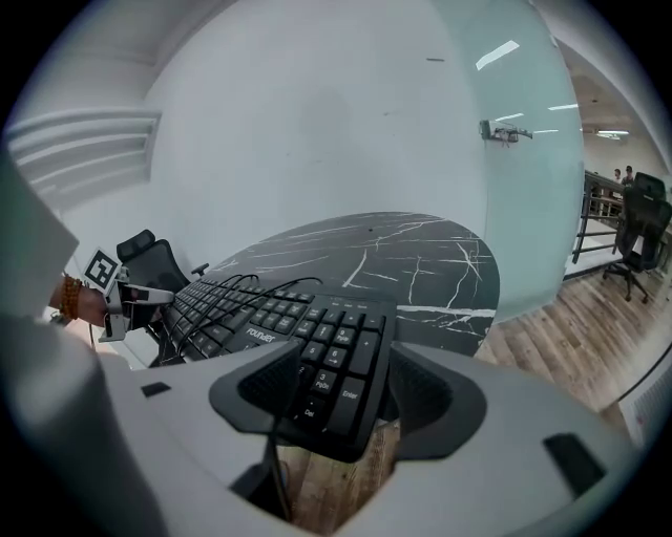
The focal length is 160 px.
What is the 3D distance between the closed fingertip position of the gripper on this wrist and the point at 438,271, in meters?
0.184

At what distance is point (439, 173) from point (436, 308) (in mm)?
693

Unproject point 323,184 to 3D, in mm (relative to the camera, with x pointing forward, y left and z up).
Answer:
(701, 75, 389)

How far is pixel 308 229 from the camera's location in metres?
0.656

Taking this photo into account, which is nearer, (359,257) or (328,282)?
(328,282)

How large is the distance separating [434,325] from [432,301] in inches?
1.39

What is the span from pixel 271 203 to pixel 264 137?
35.3cm

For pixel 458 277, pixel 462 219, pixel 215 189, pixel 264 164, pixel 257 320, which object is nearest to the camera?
pixel 257 320

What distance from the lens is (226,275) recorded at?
1.258ft

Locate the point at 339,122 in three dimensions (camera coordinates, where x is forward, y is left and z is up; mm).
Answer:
(555, 1, 632)

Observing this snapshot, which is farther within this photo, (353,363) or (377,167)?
(377,167)

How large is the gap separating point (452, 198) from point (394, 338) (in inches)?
29.29

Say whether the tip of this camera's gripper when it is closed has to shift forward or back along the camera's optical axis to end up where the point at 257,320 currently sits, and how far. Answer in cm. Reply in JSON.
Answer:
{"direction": "forward", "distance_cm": 4.7}

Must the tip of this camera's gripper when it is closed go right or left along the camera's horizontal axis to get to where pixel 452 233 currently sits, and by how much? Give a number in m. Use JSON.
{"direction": "right", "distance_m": 0.260}

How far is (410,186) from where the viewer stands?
2.042ft

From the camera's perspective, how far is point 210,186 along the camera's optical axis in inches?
31.32

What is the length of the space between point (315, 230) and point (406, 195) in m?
0.432

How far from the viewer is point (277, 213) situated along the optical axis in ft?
2.665

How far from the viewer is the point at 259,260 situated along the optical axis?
0.423 meters

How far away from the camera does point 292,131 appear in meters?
0.603

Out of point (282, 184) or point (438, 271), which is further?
point (282, 184)

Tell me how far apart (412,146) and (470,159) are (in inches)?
10.81

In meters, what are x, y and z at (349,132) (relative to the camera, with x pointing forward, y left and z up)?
(0.572, -0.040, 0.582)

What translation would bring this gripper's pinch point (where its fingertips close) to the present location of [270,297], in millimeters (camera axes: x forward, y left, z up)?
(84, 81, 13)

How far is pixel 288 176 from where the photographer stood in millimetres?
712

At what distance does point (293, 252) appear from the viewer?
0.415 meters

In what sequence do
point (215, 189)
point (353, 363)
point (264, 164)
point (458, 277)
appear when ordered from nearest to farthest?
point (353, 363)
point (458, 277)
point (264, 164)
point (215, 189)
